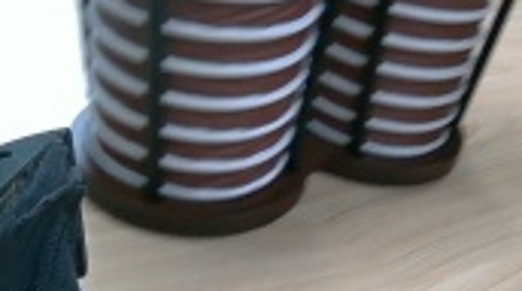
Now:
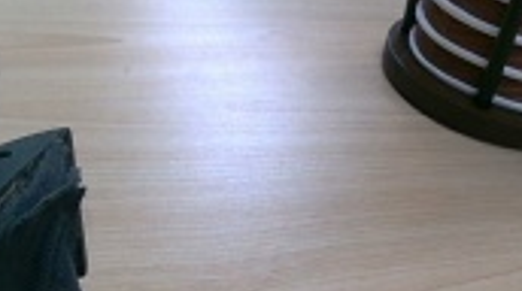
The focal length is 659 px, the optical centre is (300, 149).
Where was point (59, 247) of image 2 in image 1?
on the gripper
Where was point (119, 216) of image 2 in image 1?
out of view
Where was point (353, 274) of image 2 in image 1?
out of view
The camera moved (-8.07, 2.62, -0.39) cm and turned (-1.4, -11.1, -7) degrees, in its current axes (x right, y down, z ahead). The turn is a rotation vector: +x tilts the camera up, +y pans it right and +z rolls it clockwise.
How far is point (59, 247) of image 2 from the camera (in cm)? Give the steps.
In image 1: it moves with the camera, so can't triangulate
Depth by eye ≈ 8.2 cm
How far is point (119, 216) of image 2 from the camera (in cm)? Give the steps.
In image 1: out of view, so can't triangulate
Depth by eye ≈ 19.8 cm
